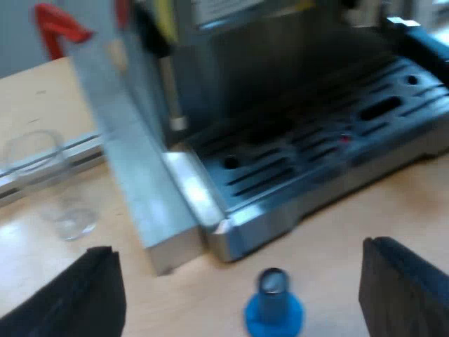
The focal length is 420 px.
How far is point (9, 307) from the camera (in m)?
0.408
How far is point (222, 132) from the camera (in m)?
0.453
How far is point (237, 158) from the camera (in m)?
0.426
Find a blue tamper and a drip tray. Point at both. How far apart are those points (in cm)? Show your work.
Blue tamper: at (273, 312), depth ≈ 33.1 cm
Drip tray: at (307, 147), depth ≈ 42.4 cm
Offset across the image ≈ 14.1 cm
Depth offset = 42.4 - 33.1 = 9.3 cm
Straight-line distance = sqrt(offset across the image^2 + depth offset^2) = sqrt(14.1^2 + 9.3^2) = 16.9 cm
